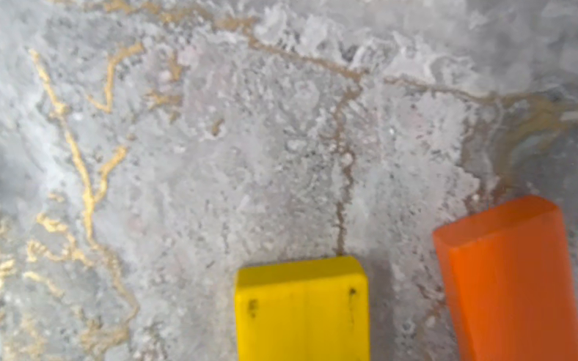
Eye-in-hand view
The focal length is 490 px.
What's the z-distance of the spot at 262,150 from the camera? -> 116 mm
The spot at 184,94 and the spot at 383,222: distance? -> 54 mm
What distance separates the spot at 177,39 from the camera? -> 110 mm
